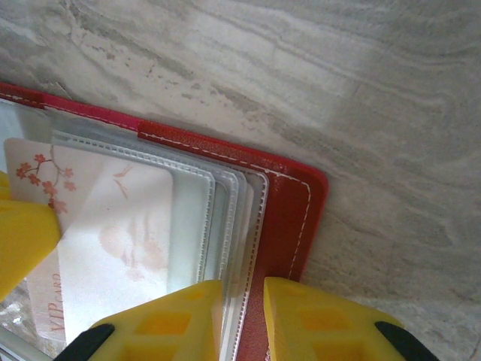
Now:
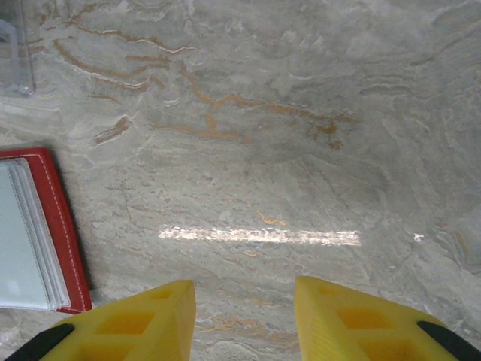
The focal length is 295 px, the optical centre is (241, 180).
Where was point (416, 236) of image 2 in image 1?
out of view
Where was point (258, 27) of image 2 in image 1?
out of view
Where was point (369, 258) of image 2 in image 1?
out of view
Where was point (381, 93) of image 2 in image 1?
out of view
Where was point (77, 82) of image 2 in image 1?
out of view
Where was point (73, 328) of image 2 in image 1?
on the gripper
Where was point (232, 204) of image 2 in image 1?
out of view
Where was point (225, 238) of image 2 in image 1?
out of view
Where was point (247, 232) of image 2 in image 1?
out of view
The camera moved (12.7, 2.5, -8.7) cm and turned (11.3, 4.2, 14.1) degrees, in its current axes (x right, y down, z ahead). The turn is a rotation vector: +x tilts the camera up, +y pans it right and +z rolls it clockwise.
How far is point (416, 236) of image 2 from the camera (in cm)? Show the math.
Match in image 1: out of view, so can't triangulate
Estimated depth ≈ 12.3 cm
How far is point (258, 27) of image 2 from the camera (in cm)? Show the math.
Match in image 1: out of view, so can't triangulate
Estimated depth ≈ 11.5 cm
